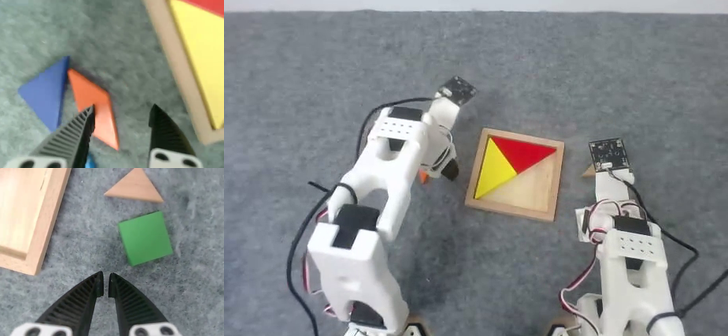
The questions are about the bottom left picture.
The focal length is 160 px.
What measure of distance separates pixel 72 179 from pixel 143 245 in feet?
0.251

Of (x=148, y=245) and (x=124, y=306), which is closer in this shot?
(x=124, y=306)

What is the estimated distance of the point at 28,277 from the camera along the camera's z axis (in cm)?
12.8

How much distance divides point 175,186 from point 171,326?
109mm

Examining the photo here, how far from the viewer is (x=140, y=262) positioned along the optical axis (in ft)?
0.406

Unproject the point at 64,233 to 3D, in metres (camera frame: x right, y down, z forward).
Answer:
(-0.042, -0.015, 0.128)

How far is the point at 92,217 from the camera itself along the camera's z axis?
0.423 feet

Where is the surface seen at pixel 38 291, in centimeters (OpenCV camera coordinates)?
(-6.3, 3.2, 12.9)

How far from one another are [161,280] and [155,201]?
67 millimetres

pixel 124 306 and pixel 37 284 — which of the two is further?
pixel 37 284

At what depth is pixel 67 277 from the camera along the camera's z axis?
0.427 ft

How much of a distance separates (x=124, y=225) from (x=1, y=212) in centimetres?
9.6

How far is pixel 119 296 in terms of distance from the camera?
0.331ft

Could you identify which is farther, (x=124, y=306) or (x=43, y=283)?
(x=43, y=283)

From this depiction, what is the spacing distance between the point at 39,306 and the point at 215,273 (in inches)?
6.04

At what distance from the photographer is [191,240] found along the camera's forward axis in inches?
5.38

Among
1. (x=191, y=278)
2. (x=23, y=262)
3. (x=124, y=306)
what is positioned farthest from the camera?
(x=191, y=278)

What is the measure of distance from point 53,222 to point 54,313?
0.069 metres

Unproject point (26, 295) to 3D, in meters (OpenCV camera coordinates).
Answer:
(-0.073, 0.035, 0.128)

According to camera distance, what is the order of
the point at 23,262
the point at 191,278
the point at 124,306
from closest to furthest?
the point at 124,306 < the point at 23,262 < the point at 191,278

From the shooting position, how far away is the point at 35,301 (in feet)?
0.423

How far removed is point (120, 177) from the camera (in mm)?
129

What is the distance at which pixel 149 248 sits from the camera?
124mm
